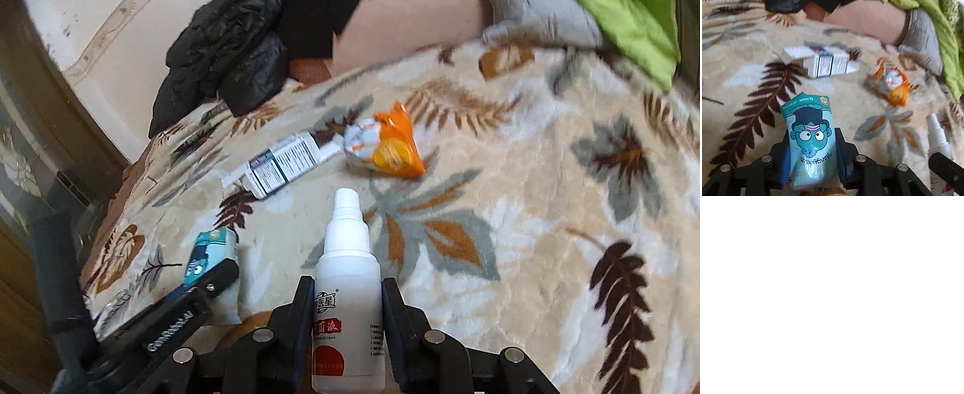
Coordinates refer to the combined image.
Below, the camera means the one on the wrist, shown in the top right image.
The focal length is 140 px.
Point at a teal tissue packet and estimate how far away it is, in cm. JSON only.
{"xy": [808, 112], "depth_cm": 10.9}
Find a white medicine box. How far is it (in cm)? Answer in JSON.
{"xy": [826, 62], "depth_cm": 20.9}
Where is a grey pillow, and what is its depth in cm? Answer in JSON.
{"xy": [919, 35], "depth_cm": 43.8}
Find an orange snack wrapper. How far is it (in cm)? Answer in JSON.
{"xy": [892, 87], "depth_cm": 20.5}
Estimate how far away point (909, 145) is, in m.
0.182
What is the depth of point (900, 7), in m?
0.474
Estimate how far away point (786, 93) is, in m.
0.183
